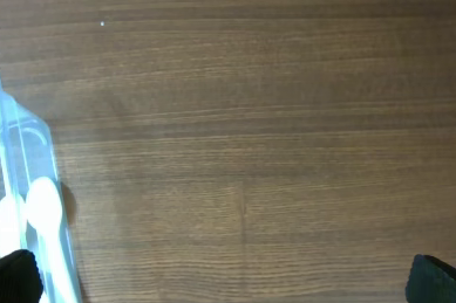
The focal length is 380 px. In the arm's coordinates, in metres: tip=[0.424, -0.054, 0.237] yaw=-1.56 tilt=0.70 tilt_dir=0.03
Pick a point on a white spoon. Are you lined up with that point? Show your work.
White spoon: at (42, 199)
Spot straight below the gripper: (229, 248)
Error right in the picture ≈ -0.169 m
Error up in the picture ≈ 0.042 m
Picture right, in the arm's axes = (cos(yaw), sin(yaw)) = (cos(-1.56), sin(-1.56)) = (0.011, -1.000)
Picture up, in the arm's axes = (-sin(yaw), cos(yaw)) = (1.000, 0.011)
Move = error right · picture right + error up · picture up = -0.169 · (0.011, -1.000) + 0.042 · (1.000, 0.011) = (0.040, 0.169) m
Goal = tip + move = (0.424, -0.054) + (0.040, 0.169) = (0.464, 0.115) m
Distance to move = √(0.040² + 0.169²) = 0.174 m
Lined up (within 0.02 m)? 0.174 ≥ 0.02, so no
